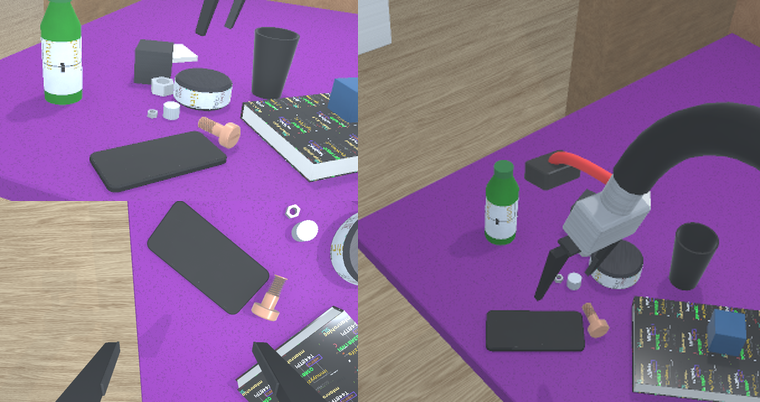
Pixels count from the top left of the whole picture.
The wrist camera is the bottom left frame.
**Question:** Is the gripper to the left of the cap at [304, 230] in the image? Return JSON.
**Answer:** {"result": true}

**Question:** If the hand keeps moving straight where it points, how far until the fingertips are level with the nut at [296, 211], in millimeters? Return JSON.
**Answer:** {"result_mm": 157}

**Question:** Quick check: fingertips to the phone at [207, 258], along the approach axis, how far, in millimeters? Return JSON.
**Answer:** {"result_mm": 157}

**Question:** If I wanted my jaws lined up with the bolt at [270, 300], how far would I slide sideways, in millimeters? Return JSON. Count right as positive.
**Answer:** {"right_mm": 102}

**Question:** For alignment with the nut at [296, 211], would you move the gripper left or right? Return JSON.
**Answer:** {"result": "right"}

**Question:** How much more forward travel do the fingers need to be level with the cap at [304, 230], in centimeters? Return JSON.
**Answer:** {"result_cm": 13.9}

